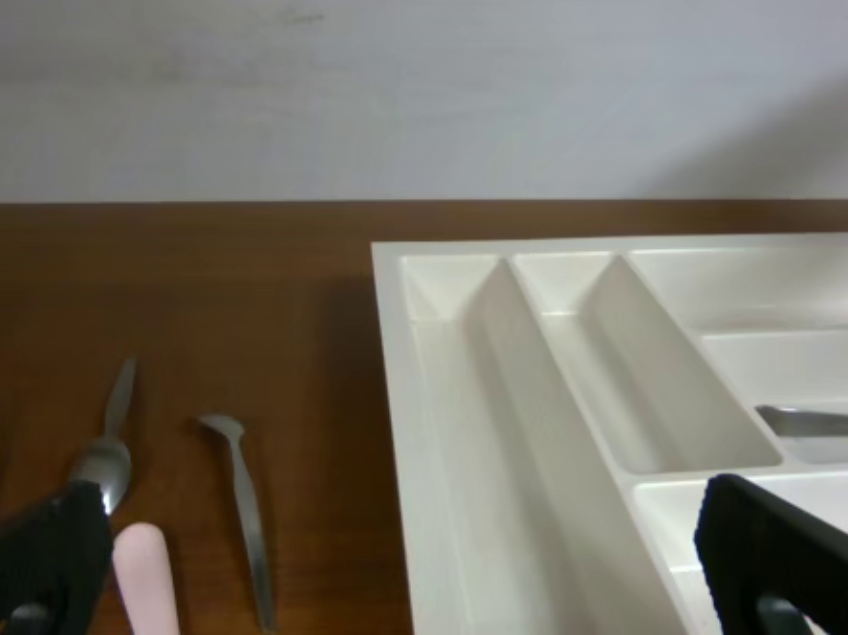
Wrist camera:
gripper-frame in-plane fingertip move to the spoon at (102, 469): left 15.0 cm and down 14.0 cm
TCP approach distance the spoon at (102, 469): 16.3 cm
